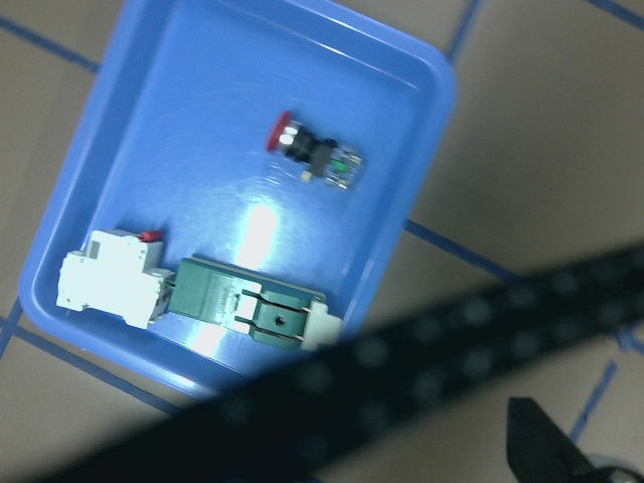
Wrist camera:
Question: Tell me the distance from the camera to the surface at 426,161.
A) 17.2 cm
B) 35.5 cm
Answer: B

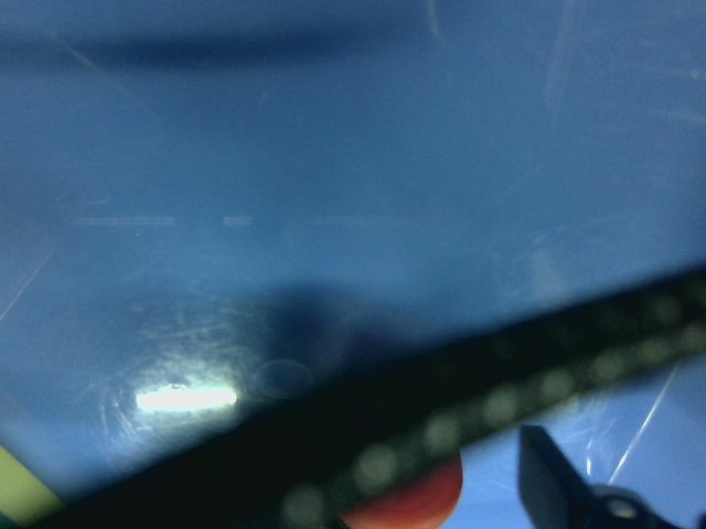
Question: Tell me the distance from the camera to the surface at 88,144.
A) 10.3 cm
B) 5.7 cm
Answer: A

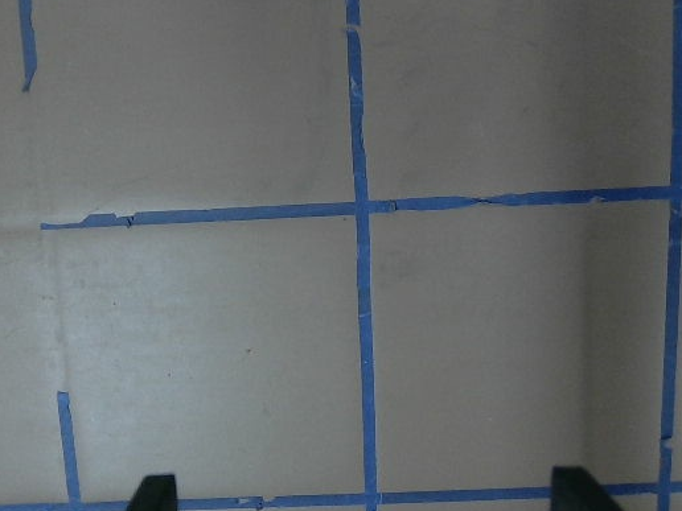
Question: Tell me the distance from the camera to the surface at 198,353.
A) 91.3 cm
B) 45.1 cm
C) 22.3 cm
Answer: B

